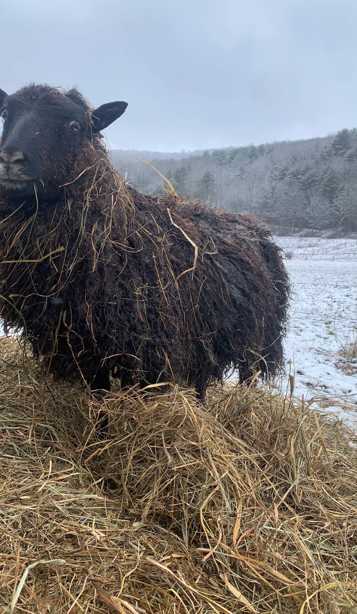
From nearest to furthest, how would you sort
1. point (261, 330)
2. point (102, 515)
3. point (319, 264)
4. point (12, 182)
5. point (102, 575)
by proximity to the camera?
point (102, 575) → point (102, 515) → point (12, 182) → point (261, 330) → point (319, 264)

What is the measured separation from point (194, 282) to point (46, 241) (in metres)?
1.33

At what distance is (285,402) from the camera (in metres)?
3.20

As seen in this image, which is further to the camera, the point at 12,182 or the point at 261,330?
the point at 261,330

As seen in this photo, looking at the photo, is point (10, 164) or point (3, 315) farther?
point (3, 315)

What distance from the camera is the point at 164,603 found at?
147 cm

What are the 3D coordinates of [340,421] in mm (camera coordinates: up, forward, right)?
(-1128, 3423, 1601)

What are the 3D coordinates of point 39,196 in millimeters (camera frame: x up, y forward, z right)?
(795, 2409, -998)

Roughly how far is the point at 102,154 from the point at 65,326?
4.89ft

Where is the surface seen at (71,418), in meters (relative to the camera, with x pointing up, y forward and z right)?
(-0.89, 2.73, -0.86)

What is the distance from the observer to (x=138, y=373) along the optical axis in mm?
2620

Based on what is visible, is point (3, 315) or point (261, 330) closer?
point (3, 315)

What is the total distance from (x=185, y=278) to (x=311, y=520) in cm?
198

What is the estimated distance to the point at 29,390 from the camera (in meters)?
3.03

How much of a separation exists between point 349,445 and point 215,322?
176 cm

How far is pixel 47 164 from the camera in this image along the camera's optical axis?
92.9 inches

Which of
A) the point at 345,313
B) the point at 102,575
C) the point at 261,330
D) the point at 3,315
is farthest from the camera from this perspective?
the point at 345,313

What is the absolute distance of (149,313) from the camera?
269 cm

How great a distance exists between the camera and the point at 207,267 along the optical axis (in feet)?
11.1

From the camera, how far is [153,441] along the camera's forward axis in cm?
229

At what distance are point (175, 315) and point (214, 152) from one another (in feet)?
165

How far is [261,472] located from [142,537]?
0.96 m

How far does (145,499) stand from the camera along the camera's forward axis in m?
2.04
